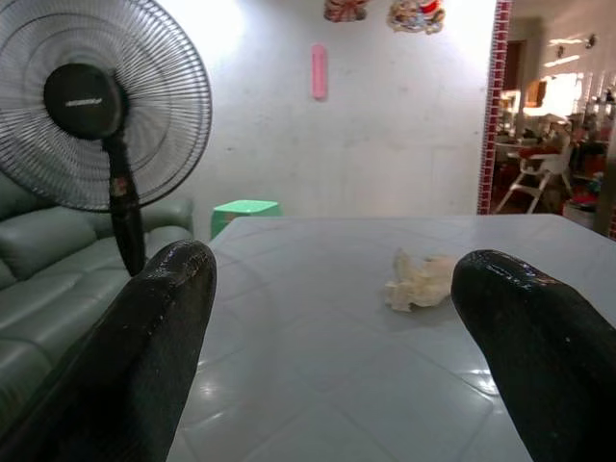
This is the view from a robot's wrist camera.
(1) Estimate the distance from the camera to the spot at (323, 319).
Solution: 466 mm
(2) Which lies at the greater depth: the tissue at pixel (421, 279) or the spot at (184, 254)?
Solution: The tissue at pixel (421, 279)
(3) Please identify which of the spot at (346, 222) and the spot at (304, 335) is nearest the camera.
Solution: The spot at (304, 335)
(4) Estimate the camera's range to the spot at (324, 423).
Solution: 303 mm
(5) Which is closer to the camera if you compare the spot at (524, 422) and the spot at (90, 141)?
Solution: The spot at (524, 422)
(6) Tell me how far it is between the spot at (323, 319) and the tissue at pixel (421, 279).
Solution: 127 mm
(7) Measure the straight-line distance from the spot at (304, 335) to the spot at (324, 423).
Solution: 133 mm
